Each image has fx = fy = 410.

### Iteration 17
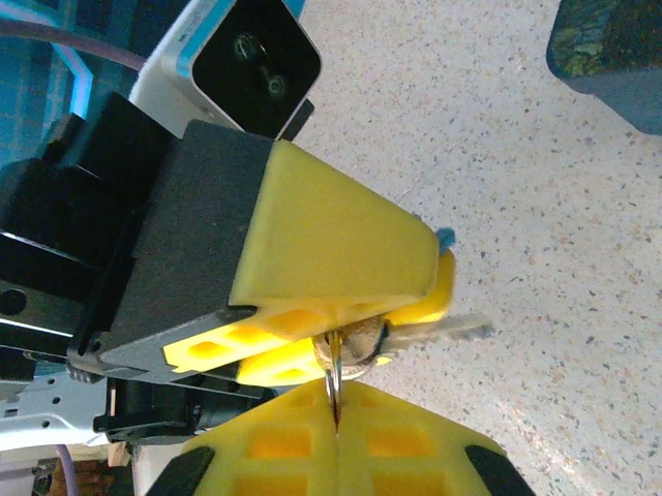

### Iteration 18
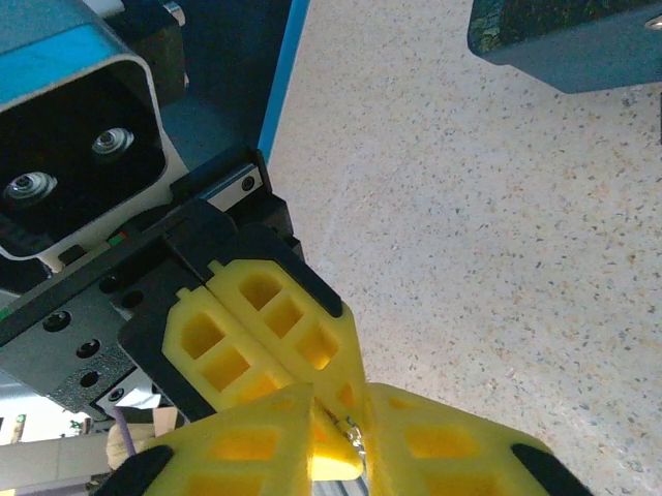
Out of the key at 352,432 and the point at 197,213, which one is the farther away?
The point at 197,213
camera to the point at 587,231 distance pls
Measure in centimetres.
21.0 centimetres
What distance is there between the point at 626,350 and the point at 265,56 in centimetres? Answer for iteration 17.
19.2 centimetres
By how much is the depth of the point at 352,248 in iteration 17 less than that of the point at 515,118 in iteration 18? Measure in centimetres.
17.6 centimetres
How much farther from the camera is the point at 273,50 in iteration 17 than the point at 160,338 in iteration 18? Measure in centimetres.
3.5 centimetres
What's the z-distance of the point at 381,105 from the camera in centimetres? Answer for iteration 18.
37.8 centimetres
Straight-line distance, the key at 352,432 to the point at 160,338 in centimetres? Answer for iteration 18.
5.5 centimetres
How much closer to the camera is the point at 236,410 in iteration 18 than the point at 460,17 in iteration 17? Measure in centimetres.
20.4 centimetres
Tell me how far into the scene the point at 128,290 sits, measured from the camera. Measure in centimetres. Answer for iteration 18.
11.5 centimetres
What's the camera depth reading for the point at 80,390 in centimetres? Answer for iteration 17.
34.1 centimetres
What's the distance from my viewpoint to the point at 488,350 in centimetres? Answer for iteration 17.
23.0 centimetres
